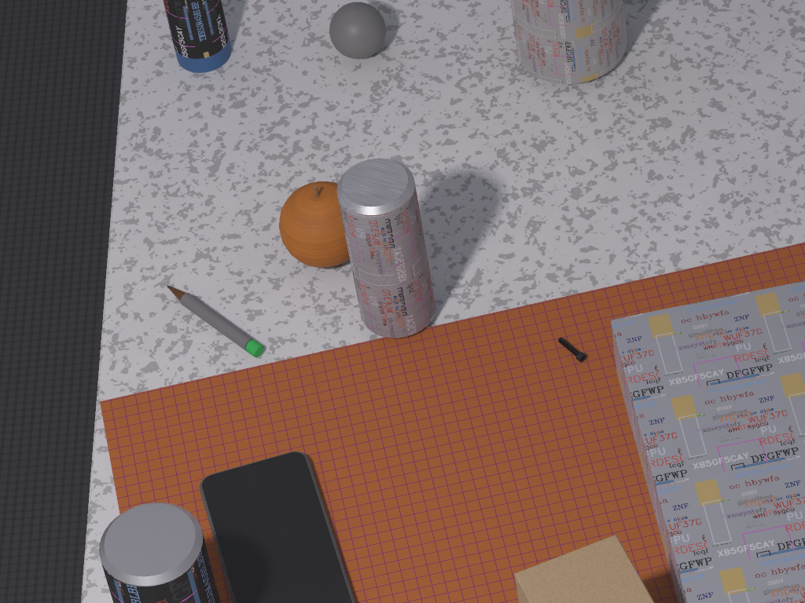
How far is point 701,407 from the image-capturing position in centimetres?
230.1

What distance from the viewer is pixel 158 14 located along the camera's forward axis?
2.706 metres

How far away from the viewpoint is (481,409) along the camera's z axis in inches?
94.43

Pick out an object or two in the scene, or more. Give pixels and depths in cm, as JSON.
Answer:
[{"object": "pen", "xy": [218, 322], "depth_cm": 247.1}, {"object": "bolt", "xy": [572, 350], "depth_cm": 241.8}]

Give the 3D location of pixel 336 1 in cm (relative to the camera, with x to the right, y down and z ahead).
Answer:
(-5.0, -23.0, 269.1)

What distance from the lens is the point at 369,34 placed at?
2.616 meters

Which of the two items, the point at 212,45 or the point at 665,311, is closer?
the point at 665,311

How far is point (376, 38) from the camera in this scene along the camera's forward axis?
8.599 ft

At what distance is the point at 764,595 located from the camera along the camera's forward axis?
2.194 m

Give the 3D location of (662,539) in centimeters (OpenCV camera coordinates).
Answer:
(17.0, 15.6, 229.9)

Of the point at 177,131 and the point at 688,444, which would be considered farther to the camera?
the point at 177,131

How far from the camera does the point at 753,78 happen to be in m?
2.582

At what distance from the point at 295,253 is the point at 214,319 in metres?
0.075

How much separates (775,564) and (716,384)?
0.508 feet

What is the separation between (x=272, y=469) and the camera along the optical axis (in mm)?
2375

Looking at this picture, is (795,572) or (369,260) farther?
(369,260)

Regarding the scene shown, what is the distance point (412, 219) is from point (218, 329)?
18.4 centimetres

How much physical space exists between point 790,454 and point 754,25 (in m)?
0.466
